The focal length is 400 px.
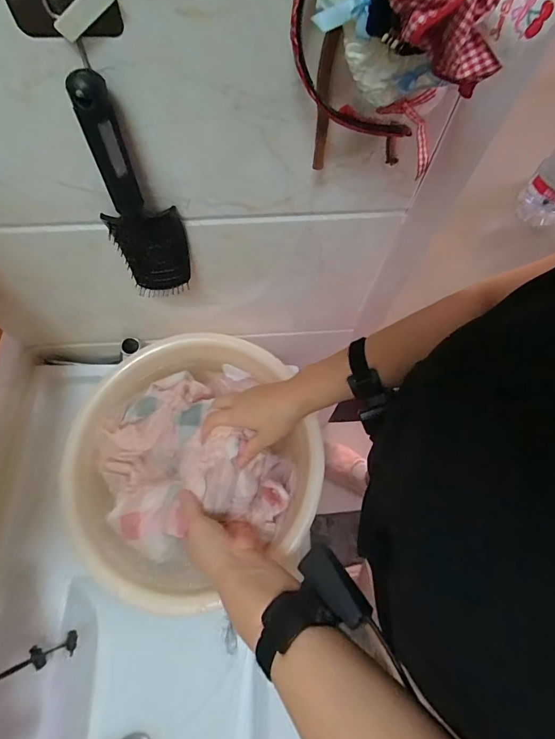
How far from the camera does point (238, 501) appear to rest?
57.9 cm

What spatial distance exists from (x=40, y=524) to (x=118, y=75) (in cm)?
68.0

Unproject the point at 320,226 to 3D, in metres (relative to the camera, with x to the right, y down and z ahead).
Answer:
(0.048, -0.165, 0.427)

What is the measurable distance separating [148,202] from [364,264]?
11.04 inches

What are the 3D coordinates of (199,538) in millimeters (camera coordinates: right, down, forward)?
(-88, 180, 487)

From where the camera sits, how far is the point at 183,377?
2.105ft

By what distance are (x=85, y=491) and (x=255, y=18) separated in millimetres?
595

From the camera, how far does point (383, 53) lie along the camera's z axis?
19.5cm

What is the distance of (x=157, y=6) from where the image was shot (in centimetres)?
21.1

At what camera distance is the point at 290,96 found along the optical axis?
27.3 centimetres

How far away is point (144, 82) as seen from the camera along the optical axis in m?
0.26

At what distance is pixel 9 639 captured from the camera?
592mm

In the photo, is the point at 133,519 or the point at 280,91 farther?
the point at 133,519

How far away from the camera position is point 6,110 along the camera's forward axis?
0.27 meters

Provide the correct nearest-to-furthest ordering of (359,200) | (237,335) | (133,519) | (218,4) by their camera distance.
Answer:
(218,4), (359,200), (133,519), (237,335)

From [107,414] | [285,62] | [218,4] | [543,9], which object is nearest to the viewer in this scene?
[543,9]

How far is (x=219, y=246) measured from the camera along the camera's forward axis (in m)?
0.45

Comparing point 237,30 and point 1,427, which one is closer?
point 237,30

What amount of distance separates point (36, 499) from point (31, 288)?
369 millimetres

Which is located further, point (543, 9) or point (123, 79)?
point (123, 79)

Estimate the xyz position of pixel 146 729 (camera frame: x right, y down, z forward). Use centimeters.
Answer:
(-20.3, 53.9, 72.5)

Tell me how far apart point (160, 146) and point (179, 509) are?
0.45 meters

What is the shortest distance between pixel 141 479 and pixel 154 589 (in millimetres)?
135
